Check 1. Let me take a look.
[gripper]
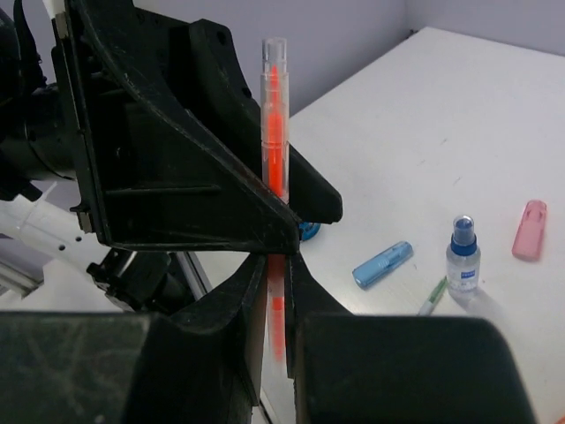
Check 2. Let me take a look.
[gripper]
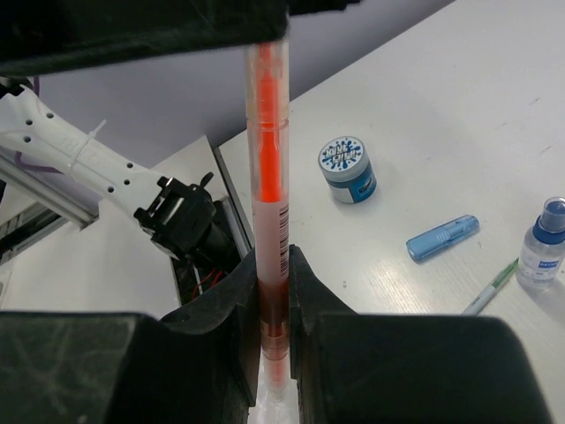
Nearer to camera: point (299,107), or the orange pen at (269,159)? orange pen at (269,159)
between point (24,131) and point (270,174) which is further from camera point (24,131)
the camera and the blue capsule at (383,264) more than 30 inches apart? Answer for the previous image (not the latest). Nope.
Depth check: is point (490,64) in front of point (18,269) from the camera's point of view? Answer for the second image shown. Yep.
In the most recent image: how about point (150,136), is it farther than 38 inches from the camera Nope.
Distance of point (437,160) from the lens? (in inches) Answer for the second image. 18.5
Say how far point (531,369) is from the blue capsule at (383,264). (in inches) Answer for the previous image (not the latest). 7.1
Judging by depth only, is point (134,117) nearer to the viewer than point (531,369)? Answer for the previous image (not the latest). Yep.
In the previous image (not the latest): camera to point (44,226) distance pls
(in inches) 15.5
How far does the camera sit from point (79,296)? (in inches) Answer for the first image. 23.8
